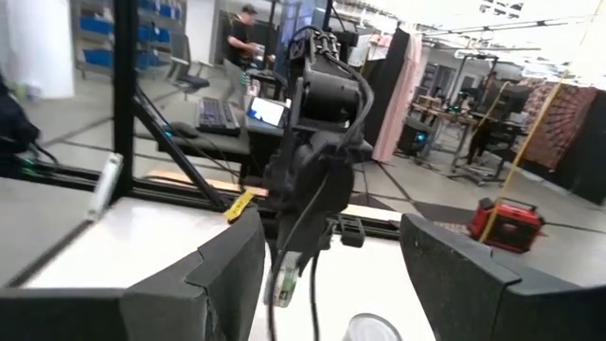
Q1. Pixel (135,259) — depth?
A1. Somewhere near 54.1 cm.

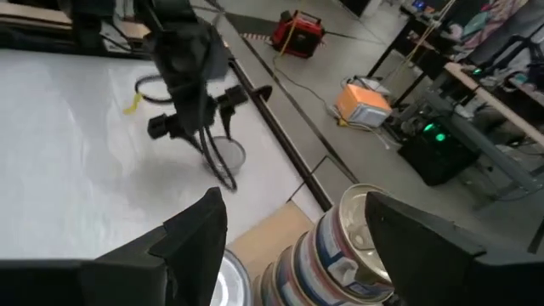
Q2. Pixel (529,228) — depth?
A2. Somewhere near 273.3 cm.

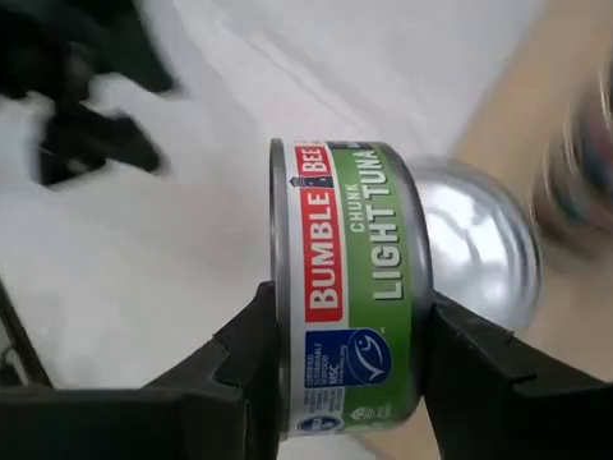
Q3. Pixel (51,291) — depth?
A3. Somewhere near 49.3 cm.

